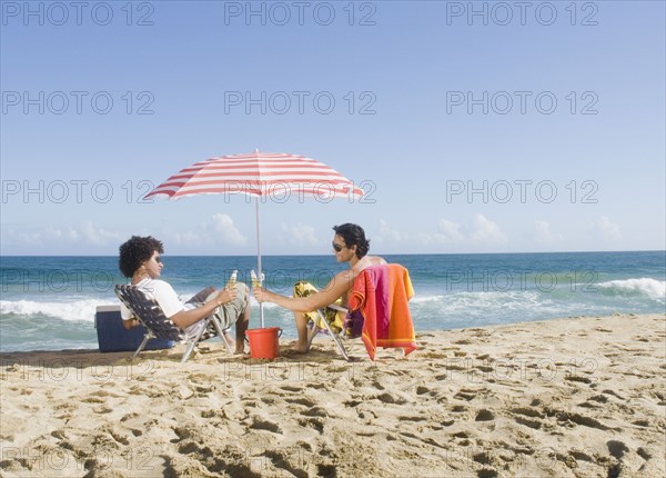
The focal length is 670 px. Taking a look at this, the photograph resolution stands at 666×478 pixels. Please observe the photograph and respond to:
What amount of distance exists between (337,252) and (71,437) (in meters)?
2.46

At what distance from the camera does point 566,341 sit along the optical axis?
6523mm

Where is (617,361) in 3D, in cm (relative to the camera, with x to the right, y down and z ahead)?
(226, 97, 536)

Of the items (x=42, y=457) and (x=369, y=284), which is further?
(x=369, y=284)

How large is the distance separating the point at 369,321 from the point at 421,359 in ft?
2.15

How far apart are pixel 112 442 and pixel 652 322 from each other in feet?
21.9

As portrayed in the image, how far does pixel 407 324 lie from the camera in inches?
206

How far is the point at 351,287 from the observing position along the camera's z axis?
519 cm

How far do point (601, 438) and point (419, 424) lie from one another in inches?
36.2

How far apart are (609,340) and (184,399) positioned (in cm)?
438

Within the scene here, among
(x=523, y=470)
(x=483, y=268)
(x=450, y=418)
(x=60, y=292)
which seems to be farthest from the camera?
(x=483, y=268)

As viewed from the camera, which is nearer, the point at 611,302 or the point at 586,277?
the point at 611,302

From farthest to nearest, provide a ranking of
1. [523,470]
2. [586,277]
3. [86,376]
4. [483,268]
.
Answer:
1. [483,268]
2. [586,277]
3. [86,376]
4. [523,470]

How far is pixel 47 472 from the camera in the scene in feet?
10.2

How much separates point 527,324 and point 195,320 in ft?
14.7

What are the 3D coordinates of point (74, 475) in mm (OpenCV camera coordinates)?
(-1171, 1071, 3061)

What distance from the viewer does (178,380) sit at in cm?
465

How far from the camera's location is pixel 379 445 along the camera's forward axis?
324 centimetres

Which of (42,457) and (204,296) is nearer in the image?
(42,457)

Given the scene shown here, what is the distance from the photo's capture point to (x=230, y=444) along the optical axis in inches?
130

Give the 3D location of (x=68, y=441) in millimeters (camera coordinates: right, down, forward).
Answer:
(-1342, 1027, 3418)

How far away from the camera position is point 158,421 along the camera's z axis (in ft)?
12.0

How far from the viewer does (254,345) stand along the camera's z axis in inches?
216
